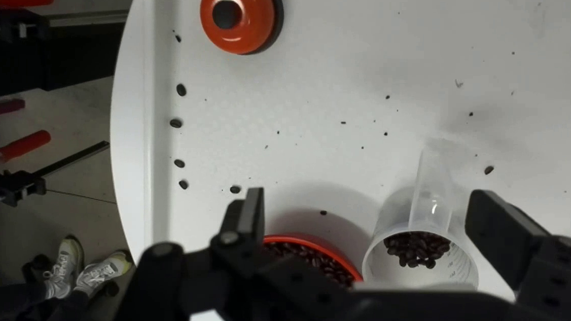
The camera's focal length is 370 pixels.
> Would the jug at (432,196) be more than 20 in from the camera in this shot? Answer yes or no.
no
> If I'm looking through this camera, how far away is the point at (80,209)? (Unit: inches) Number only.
64.2
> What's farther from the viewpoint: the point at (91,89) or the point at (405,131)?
point at (91,89)
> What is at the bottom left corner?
A person's legs and shoes.
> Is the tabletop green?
No, the tabletop is white.
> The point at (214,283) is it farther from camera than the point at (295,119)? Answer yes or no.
no
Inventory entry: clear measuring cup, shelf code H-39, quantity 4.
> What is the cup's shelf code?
H-39
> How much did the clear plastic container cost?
I can't tell its price from the photo.
